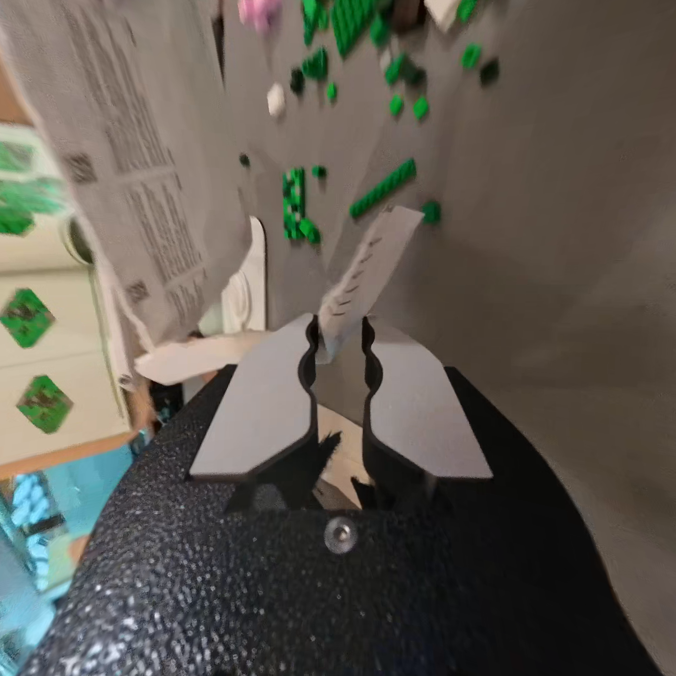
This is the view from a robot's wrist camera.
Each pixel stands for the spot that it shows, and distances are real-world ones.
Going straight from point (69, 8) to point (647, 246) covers 22 cm.
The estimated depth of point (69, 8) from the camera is 9 cm.
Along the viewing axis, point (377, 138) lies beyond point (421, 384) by 12 cm.
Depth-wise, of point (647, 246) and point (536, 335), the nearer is point (647, 246).
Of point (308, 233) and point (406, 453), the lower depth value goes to point (406, 453).
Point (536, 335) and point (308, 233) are 21 cm apart.
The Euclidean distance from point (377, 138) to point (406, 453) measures 22 cm.
